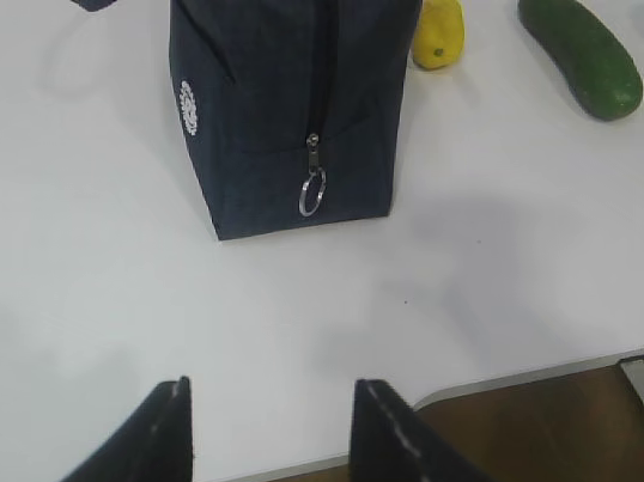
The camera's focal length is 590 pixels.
Q: What is the current distance between the fingertips and the small white round logo? Write numbers in words.
A: thirteen inches
